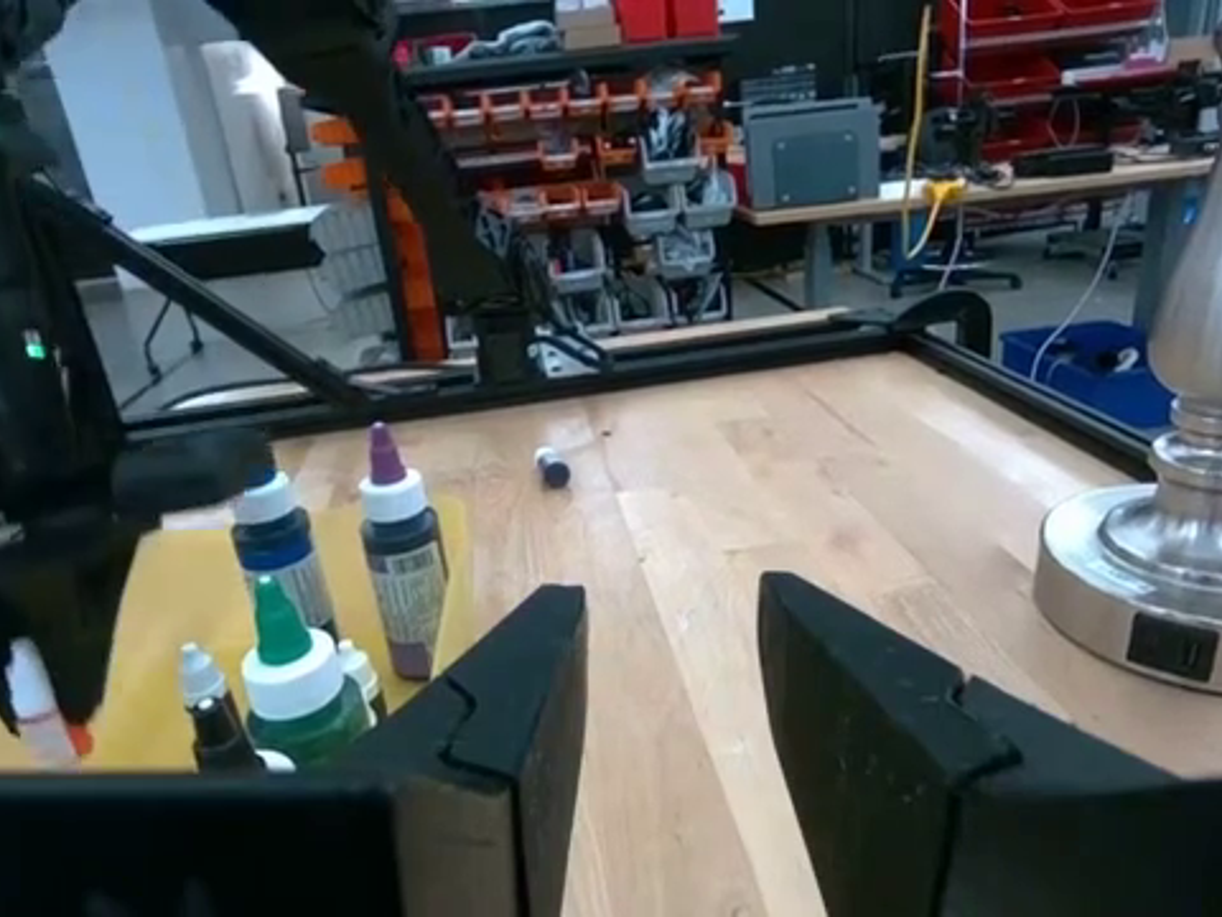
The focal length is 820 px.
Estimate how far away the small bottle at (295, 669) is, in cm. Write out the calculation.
Actual size ≈ 2.7 cm
Endpoints: (248, 695), (333, 649)
Size in the image = sqrt((333 - 248)^2 + (695 - 649)^2) = 97 px
Depth = focal length * actual size / size in the image = 820 * 2.7 / 97 = 22.8 cm
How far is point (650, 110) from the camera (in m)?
2.179
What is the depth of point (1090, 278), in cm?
357.9
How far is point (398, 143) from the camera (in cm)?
55.2
